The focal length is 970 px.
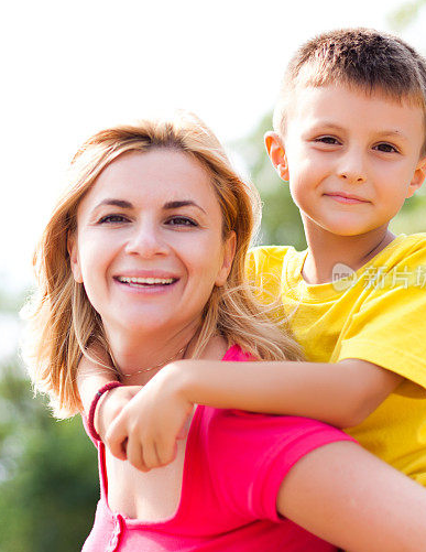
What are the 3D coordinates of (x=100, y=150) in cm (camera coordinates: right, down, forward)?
(-24, -27, 211)

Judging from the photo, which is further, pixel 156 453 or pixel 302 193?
pixel 302 193

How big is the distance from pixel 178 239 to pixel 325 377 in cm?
46

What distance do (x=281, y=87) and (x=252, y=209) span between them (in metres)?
0.38

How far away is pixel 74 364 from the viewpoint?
231 centimetres

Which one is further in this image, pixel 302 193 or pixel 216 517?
pixel 302 193

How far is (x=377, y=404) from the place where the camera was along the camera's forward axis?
1.83m

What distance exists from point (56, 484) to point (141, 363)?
1416cm

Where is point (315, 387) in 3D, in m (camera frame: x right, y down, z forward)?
(0.18, 0.20, 1.74)

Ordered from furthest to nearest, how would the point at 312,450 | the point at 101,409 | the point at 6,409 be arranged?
the point at 6,409 > the point at 101,409 > the point at 312,450

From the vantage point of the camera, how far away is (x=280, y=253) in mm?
2580

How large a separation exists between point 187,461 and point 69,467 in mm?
14251

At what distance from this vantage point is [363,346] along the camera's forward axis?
72.3 inches

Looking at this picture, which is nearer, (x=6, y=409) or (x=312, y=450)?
(x=312, y=450)

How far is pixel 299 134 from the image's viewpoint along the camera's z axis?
2238 mm

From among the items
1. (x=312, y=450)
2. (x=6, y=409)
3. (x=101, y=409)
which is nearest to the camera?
(x=312, y=450)

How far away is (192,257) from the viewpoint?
6.61 feet

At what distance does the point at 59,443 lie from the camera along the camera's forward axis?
16.0m

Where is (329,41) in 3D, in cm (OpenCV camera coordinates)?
(27, -55, 229)

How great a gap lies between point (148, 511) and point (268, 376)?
0.44 m

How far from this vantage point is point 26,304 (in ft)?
8.24

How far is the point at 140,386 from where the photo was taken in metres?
2.11

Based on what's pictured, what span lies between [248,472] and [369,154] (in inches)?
31.9
